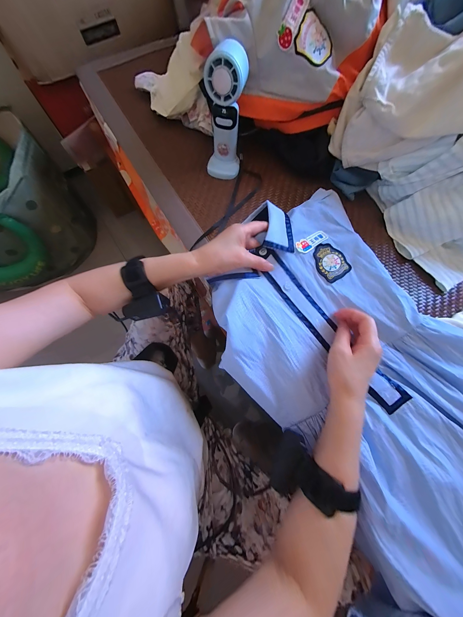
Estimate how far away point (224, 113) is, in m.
0.346
